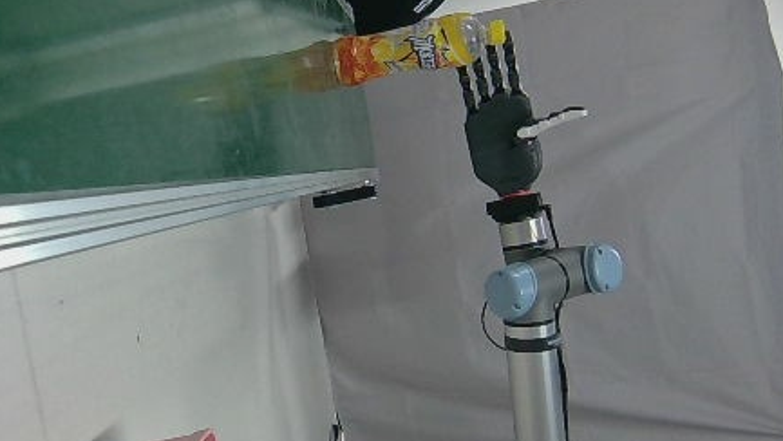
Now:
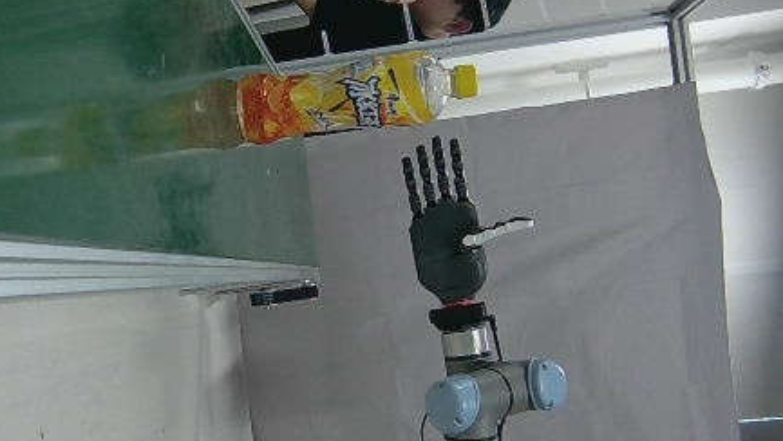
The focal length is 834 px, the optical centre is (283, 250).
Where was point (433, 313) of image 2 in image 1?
[490, 205]
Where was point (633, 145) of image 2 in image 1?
[692, 22]
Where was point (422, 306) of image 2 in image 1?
[479, 198]
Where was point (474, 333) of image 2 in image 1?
[531, 222]
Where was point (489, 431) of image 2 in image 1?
[546, 314]
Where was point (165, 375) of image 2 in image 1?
[238, 277]
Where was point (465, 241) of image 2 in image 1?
[520, 133]
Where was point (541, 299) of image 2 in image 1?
[598, 184]
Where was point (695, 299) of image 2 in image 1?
[755, 175]
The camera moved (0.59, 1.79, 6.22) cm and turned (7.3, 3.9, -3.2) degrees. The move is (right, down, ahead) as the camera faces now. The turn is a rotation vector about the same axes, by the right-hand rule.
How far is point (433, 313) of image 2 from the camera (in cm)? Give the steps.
Same point in image 1: (490, 205)
Lens distortion: small
With the camera's turn undone = (490, 205) rotated by (-7.3, -3.9, 3.2) degrees = (430, 321)
Disparity in y = 321 - 313 = 8 px, too small to triangulate
Depth ≈ 131.3 cm
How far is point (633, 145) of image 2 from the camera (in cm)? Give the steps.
Same point in image 1: (692, 22)
Lens distortion: small
With the camera's turn undone = (692, 22) rotated by (-7.3, -3.9, 3.2) degrees = (623, 158)
Disparity in y = 158 - 145 = 13 px
Pixels from centre = 158 - 250 = -92 px
Depth = (focal length · move down - pixels from centre · move ahead) / disparity = (834 · 1.79 - (-92) · 6.22) / 13 = (1492.86 - (-572.24)) / 13 = 2065.1 / 13 = 158.9 cm
